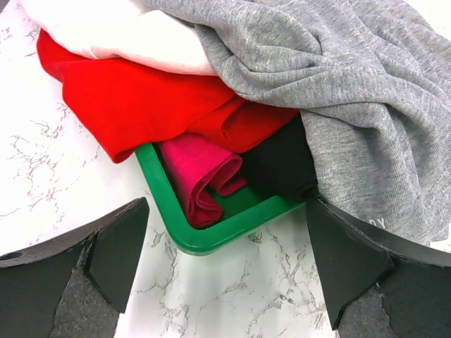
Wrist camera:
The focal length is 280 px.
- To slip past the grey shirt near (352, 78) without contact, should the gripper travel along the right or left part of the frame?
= left
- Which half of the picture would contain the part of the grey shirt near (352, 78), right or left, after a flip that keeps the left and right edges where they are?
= right
